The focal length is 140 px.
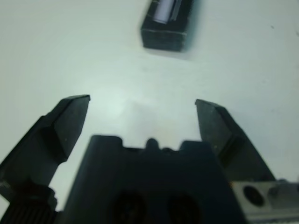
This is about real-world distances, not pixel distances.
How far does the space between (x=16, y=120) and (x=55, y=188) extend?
0.11 meters

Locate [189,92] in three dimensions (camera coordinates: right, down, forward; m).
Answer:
(0.057, -0.024, 0.162)

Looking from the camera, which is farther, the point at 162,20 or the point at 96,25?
the point at 96,25

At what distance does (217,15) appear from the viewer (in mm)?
190

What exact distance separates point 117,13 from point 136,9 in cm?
3.0

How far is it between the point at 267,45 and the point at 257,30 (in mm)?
25

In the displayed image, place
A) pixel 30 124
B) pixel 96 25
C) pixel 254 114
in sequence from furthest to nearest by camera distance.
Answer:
pixel 96 25 > pixel 30 124 > pixel 254 114

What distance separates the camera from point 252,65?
0.16m

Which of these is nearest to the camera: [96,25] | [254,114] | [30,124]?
[254,114]

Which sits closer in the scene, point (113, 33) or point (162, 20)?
point (162, 20)

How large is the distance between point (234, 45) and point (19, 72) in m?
0.31

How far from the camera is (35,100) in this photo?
0.19 metres

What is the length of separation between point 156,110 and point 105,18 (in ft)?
0.58

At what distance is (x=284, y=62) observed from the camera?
0.16 m

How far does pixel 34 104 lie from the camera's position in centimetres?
18.9

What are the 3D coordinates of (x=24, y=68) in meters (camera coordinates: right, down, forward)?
(-0.182, -0.068, 0.212)

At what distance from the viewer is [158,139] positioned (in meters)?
0.15

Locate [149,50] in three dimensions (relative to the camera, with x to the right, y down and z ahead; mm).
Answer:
(10, -86, 188)

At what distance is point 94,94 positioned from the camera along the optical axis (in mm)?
180

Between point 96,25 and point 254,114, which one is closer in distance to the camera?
point 254,114

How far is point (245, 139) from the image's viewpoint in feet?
0.22

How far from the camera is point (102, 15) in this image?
223 mm

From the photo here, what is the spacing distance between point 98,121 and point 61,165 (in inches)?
2.55
